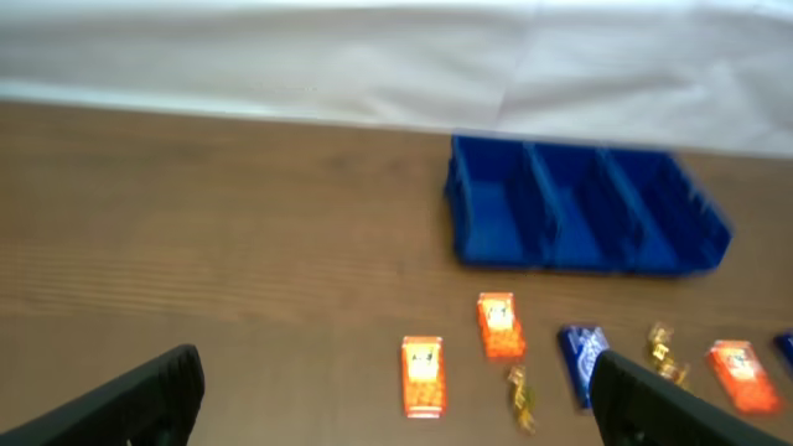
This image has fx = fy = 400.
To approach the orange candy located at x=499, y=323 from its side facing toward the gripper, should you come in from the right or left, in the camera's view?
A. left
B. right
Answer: A. left
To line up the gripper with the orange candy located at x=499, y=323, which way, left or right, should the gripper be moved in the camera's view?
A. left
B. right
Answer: B. right
